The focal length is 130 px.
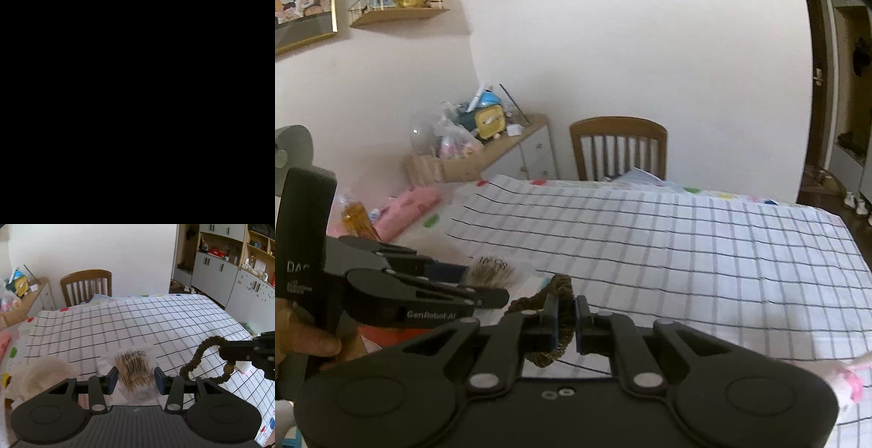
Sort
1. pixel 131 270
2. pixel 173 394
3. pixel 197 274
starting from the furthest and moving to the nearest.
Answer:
pixel 197 274 > pixel 131 270 > pixel 173 394

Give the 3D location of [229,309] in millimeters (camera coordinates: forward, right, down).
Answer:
(1756, 1615, -513)

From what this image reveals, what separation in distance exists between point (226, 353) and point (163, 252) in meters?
1.345

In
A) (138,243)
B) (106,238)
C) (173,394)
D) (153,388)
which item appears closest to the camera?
(173,394)

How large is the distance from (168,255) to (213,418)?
147.0 centimetres

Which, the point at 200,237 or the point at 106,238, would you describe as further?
the point at 200,237

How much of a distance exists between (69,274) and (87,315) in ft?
2.278

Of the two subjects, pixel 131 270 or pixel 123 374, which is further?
pixel 131 270

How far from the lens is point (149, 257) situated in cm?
110.1

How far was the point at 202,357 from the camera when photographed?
0.345 m

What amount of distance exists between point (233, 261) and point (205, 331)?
210.2 centimetres

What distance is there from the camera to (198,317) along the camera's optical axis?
502mm

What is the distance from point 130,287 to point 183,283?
2039 mm

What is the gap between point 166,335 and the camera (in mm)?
410

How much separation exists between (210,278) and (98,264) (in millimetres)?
2033

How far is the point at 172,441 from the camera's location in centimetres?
3.7

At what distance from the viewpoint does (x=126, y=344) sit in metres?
0.376

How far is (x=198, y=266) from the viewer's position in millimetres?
2081

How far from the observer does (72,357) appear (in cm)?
32.8

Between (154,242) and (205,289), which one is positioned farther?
(205,289)

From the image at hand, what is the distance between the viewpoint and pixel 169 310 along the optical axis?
518mm

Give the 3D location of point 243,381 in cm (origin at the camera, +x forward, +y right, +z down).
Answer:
(27.5, 32.6, 12.9)

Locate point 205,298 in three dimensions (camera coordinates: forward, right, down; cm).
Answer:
(66.2, 41.2, -24.3)
